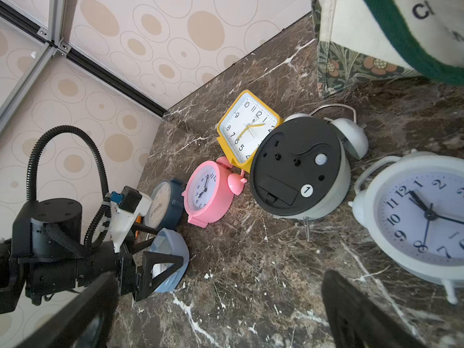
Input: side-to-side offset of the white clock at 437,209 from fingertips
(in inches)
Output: 6.5 to the right
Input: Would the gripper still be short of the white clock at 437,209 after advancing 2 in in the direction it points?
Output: Yes
